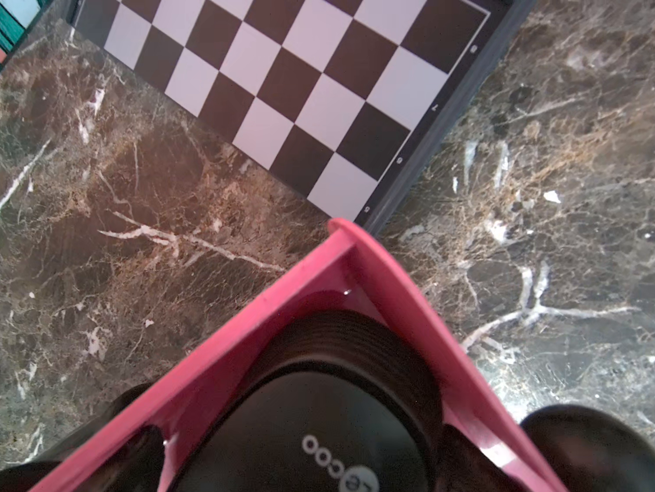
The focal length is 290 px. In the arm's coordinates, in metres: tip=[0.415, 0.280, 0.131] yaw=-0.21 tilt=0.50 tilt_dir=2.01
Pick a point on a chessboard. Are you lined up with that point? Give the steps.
Chessboard: pixel (322, 83)
Going straight down, the gripper lands at: (295, 439)
Gap right in the image ≈ -0.010 m (as if seen from straight overhead; perspective puts the point's pixel right of the landing spot)
Gap up in the image ≈ 0.138 m
Image right, in the arm's axes = (cos(yaw), sin(yaw)) = (cos(-0.21), sin(-0.21)) = (0.978, -0.208)
Image up, in the arm's axes = (-sin(yaw), cos(yaw)) = (0.208, 0.978)
Move = gap right · image right + gap up · image up = -0.010 · (0.978, -0.208) + 0.138 · (0.208, 0.978) = (0.019, 0.137) m
Target = tip + move = (0.415, 0.280) + (0.019, 0.137) = (0.434, 0.417) m
Length of the move = √(0.019² + 0.137²) = 0.138 m
Lined up (within 0.02 m)? 0.138 ≥ 0.02, so no
